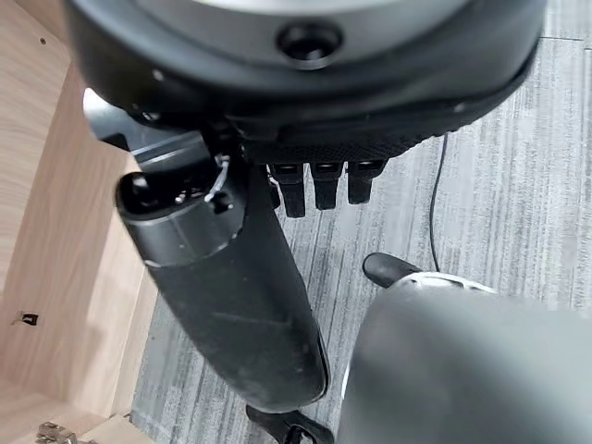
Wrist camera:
How far is point (403,234) from point (206,261)?
Options: 22.2 in | 63.2 in | 37.4 in | 13.1 in
22.2 in

Please report the distance between the lens and point (127,281).
Options: 39.2 in | 22.5 in
22.5 in

Kindly provide the distance between point (569,166) and point (527,427).
Options: 27.0 in | 52.6 in | 102.6 in
27.0 in

Which is closer: point (206,261), point (403,357)?
Options: point (206,261) | point (403,357)
point (206,261)

Now determine: point (67,417) or point (527,427), which is farther from the camera?
Options: point (527,427) | point (67,417)
point (67,417)

